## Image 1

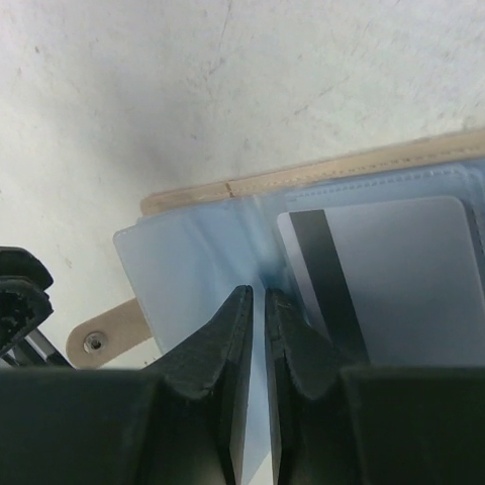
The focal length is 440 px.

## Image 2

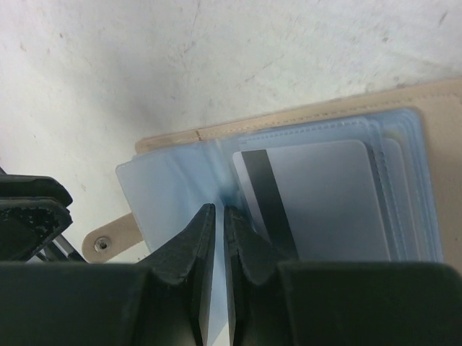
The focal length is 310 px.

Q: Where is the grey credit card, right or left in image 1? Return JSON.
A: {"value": "right"}
